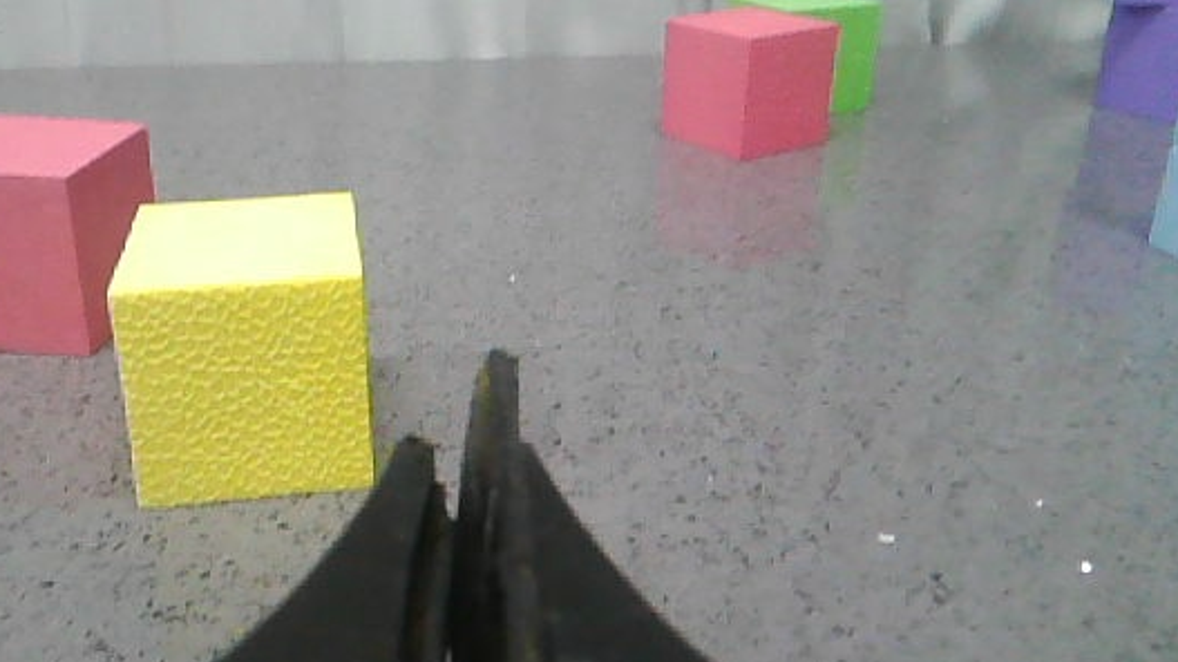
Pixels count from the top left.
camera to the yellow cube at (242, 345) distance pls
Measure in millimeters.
264 mm
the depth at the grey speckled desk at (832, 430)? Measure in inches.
12.2 in
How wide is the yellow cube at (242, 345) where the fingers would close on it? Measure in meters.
0.059 m
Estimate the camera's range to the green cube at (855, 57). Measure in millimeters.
612 mm
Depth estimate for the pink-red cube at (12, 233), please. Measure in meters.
0.345 m
